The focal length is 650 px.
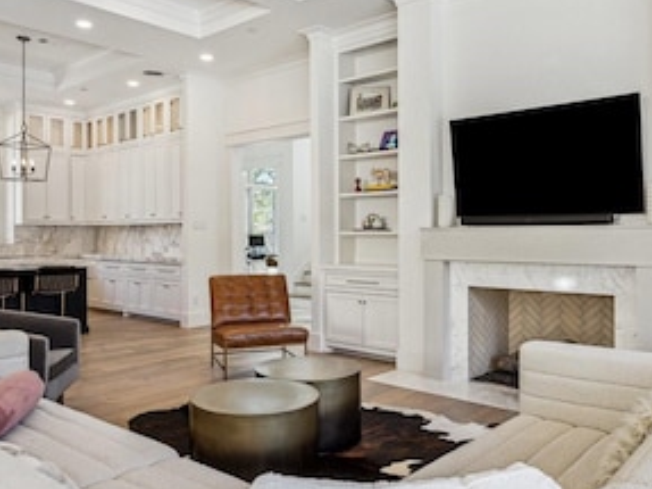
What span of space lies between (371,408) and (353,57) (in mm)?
3419

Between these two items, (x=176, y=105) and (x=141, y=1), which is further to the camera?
(x=176, y=105)

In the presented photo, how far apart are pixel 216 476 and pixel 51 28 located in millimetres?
5299

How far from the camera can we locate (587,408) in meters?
2.63

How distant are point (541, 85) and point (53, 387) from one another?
3.82 metres

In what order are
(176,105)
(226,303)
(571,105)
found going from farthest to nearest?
(176,105)
(226,303)
(571,105)

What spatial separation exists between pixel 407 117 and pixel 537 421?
308cm

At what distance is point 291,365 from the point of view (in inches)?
141

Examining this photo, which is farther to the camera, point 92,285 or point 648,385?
point 92,285

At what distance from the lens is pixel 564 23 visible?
456 cm

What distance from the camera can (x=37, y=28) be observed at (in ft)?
19.9

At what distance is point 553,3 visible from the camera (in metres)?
4.61

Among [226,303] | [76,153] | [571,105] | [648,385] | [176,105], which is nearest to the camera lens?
[648,385]

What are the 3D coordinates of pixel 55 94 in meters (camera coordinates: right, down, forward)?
(-3.66, -2.04, 8.73)

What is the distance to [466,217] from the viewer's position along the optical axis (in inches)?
195

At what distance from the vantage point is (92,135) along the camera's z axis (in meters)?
9.67

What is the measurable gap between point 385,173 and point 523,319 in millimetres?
1749

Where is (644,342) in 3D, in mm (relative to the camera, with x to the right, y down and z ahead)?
(1927, 590, 3922)

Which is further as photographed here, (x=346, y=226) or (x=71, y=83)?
(x=71, y=83)

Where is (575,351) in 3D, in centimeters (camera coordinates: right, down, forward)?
(106, 45, 275)

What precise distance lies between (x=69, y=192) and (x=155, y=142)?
2.04 metres

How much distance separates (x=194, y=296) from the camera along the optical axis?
7.65 metres

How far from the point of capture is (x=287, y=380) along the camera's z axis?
3.22 m
